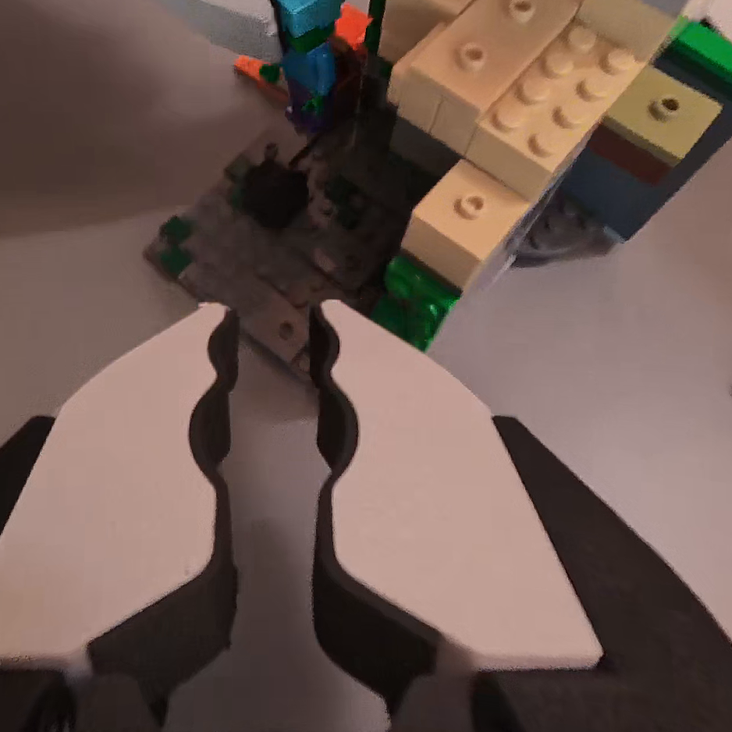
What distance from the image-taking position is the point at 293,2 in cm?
14.8

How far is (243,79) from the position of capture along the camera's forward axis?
0.764ft

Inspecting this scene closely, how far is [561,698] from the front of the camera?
64 millimetres

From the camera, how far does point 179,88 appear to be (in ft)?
0.751

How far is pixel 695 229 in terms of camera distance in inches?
9.17

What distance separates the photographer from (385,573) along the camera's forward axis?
7.3 centimetres

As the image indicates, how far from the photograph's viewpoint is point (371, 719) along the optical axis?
0.555 feet

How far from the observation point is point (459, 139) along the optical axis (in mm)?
120

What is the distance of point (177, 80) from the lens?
0.230 metres
